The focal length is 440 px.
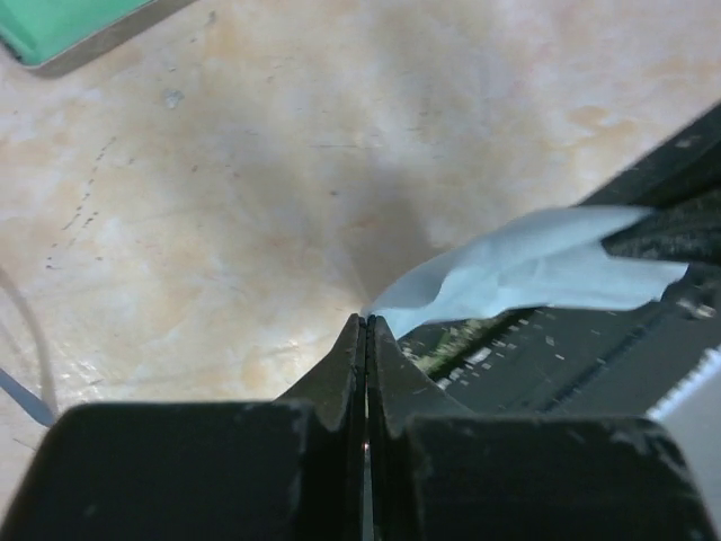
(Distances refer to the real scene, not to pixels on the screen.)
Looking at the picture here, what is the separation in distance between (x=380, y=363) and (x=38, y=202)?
18.8 cm

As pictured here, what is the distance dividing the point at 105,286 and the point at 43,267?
27mm

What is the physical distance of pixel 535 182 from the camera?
0.27 metres

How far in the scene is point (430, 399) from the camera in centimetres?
8.2

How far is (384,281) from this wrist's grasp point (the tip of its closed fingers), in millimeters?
101

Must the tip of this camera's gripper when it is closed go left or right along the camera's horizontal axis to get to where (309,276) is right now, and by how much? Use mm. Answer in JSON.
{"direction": "left", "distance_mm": 32}

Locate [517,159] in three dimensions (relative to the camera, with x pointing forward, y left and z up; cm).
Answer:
(26.5, -9.1, 6.7)

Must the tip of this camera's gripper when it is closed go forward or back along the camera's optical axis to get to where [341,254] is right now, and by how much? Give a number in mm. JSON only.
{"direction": "forward", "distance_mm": 91}

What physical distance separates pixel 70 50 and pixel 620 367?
1.166 feet

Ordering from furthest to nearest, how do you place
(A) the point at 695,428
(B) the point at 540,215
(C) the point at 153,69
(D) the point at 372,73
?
(A) the point at 695,428 > (D) the point at 372,73 > (C) the point at 153,69 > (B) the point at 540,215

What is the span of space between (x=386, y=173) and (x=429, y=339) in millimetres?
107

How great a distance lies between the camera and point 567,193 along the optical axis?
0.28 meters

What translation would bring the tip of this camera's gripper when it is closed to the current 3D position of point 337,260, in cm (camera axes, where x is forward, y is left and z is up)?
(9.1, 1.7, 2.5)

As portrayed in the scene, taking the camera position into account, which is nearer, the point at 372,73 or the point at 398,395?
the point at 398,395

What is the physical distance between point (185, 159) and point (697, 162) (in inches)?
8.01

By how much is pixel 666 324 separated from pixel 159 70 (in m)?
0.35

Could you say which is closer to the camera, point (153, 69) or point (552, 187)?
point (153, 69)

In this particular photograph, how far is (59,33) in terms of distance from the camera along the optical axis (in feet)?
0.63

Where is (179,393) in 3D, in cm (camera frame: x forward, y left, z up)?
(22.4, 9.6, -6.3)

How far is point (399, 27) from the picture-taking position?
0.777ft

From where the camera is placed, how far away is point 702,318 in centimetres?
31.0

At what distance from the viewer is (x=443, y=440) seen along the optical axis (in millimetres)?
32

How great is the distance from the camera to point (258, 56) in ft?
0.72

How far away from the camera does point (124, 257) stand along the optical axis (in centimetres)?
21.0

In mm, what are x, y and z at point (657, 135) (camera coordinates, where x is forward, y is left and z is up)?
(293, -196, 91)

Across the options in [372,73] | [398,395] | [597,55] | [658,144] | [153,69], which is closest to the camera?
[398,395]

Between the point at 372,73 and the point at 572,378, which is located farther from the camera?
the point at 572,378
